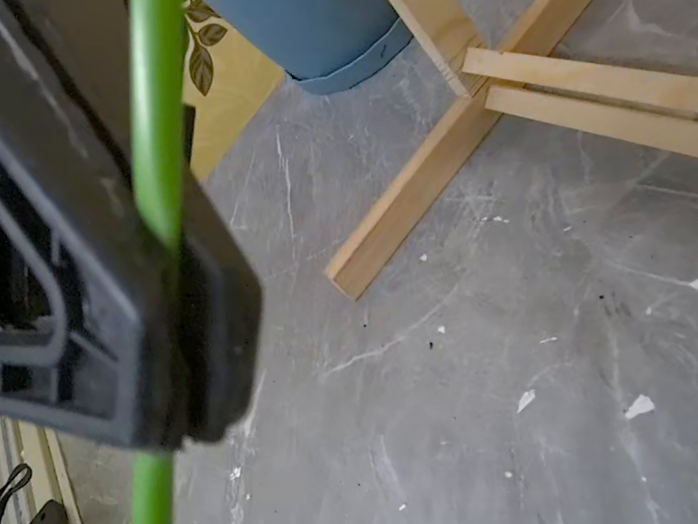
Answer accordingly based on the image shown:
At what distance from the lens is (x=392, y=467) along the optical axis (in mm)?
353

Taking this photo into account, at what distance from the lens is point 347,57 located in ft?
1.744

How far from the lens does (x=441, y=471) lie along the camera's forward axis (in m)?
0.339

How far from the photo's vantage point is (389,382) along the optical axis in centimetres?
38.3

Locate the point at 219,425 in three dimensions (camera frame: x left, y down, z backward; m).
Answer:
(0.014, 0.016, -0.071)

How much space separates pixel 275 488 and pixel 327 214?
18.3 centimetres

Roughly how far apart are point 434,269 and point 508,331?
2.43 inches

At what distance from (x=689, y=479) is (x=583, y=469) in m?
0.034

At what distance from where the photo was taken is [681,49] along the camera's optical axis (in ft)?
1.322

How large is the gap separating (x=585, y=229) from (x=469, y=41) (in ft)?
0.383

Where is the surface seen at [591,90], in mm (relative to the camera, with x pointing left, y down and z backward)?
(-101, -71, -361)

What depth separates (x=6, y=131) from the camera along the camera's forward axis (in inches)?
2.97

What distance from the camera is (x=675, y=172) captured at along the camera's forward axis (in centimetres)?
36.5

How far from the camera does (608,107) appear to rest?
38.3cm

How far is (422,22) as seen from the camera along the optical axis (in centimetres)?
39.6

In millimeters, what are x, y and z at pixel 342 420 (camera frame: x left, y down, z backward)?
(6, 81, -385)
